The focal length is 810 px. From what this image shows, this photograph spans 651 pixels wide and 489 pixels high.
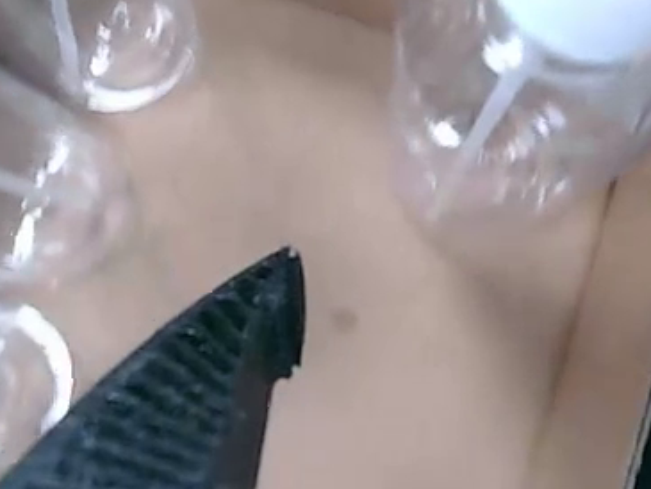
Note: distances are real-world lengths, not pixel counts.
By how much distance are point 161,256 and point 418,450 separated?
0.242ft

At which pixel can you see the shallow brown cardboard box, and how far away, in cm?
(348, 341), 18.9 cm

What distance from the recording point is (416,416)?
0.612 ft

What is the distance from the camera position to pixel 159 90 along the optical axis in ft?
0.643

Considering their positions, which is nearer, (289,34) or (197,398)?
(197,398)

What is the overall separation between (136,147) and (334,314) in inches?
2.44

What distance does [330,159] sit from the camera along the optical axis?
0.632ft

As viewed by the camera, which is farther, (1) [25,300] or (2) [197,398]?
(1) [25,300]

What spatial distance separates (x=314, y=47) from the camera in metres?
0.195

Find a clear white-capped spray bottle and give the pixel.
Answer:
(544, 107)

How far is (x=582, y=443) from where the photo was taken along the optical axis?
0.533 ft

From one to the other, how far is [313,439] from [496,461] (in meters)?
0.041

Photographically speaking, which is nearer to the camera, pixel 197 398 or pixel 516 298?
pixel 197 398

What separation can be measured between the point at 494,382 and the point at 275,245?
0.059m

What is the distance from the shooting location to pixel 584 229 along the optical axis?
0.186 m

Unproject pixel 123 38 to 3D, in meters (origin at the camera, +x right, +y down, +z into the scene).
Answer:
(-0.049, -0.050, 0.196)

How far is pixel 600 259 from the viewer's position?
0.182 meters

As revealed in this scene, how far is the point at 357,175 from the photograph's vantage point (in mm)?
192

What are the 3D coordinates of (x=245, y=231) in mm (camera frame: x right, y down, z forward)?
(-19, -3, 193)
